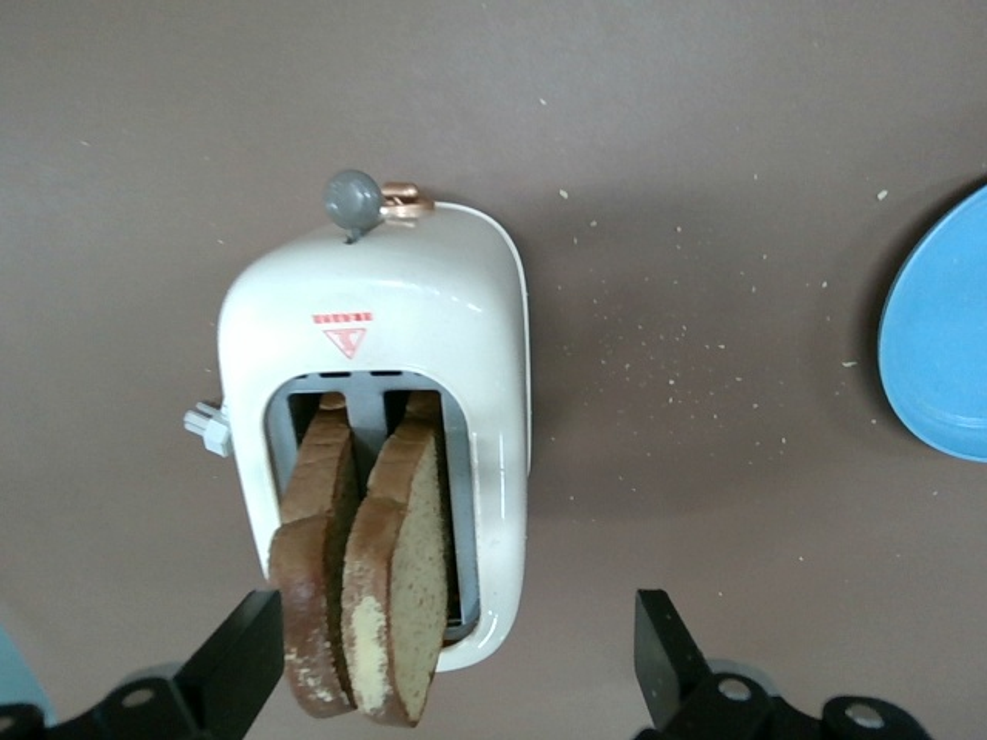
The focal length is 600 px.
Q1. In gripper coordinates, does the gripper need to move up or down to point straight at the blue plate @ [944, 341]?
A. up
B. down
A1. A

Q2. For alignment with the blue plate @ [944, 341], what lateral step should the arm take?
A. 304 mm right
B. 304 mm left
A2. A

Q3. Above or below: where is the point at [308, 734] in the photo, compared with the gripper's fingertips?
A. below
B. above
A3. A

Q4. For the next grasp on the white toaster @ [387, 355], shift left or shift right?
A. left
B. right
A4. A

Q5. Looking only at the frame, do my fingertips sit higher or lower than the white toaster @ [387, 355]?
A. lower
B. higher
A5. A

